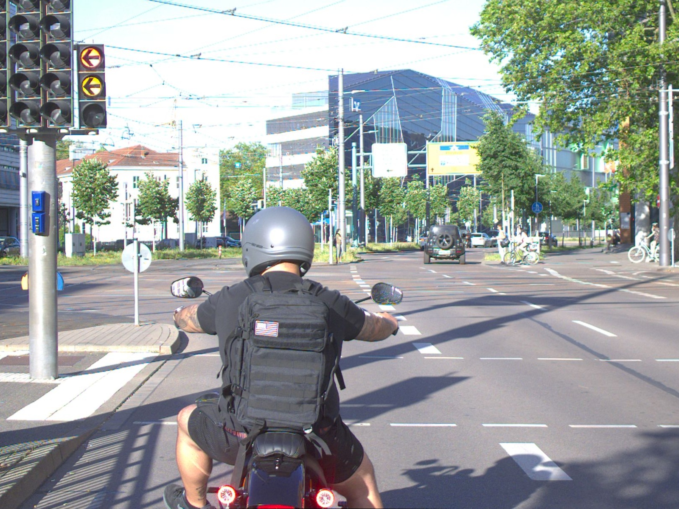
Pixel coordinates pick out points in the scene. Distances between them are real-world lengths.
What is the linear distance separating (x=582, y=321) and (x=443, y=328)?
10.1 feet

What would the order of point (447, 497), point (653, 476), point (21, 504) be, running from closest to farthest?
point (21, 504)
point (447, 497)
point (653, 476)

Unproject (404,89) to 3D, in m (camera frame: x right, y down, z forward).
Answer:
(1.94, -4.89, 43.31)

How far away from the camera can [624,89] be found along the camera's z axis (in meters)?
65.2

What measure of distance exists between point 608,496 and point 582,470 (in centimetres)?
77

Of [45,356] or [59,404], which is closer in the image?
[59,404]

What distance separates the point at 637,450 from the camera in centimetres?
1025

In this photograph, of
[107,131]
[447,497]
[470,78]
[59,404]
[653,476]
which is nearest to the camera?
[447,497]

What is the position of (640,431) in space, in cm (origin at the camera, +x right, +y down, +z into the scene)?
(230, 134, 1117)

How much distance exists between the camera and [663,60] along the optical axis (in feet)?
209

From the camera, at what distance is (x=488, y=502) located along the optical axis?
8.18 meters

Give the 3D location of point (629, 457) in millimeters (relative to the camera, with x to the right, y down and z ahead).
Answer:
(1956, 1357, 9845)

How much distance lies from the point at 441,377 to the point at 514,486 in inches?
254

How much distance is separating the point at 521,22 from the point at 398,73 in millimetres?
30011

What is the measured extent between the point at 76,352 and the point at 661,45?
47.2 metres

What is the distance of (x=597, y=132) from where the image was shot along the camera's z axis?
7018 centimetres

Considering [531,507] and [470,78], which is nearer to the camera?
[531,507]

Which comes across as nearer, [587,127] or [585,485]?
[585,485]

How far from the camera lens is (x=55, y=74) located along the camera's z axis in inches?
544

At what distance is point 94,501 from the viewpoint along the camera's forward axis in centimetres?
811

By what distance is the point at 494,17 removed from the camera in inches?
2563

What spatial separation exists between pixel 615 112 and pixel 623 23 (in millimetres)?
5447

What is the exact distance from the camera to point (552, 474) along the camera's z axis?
9142mm
